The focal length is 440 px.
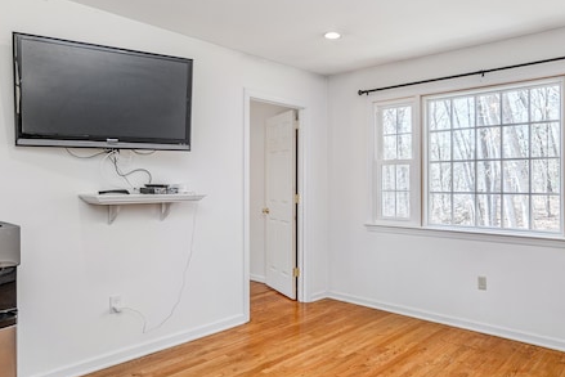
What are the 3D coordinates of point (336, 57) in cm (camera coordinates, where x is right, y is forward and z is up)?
(53, 425, 128)

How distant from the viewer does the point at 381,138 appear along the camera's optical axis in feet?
15.2

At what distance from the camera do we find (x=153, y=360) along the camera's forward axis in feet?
11.1

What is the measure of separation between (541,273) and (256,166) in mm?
3588

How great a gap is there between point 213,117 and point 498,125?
8.20 ft

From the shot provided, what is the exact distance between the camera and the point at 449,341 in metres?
3.57

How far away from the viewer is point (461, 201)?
3.99 metres

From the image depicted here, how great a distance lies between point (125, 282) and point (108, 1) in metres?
1.97

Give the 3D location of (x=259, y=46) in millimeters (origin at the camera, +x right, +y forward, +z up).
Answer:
(-197, 3959, 1260)

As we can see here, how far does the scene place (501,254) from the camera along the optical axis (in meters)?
3.65

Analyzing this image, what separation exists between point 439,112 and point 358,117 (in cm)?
93

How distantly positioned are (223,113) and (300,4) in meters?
1.31

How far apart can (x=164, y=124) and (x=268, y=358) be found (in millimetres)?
1907

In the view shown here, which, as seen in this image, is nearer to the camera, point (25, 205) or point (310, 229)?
point (25, 205)

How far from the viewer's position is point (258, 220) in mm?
5887

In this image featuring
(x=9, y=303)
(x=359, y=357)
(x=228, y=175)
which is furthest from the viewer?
(x=228, y=175)

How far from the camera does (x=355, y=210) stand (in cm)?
481

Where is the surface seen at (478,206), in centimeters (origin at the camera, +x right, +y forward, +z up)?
(179, 388, -16)

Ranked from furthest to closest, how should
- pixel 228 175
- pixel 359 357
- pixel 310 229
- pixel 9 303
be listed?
pixel 310 229 → pixel 228 175 → pixel 359 357 → pixel 9 303

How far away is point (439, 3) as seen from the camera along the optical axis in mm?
2906

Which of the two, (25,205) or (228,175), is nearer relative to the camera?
(25,205)

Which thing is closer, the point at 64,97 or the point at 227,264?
the point at 64,97

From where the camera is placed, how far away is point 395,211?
14.9 ft
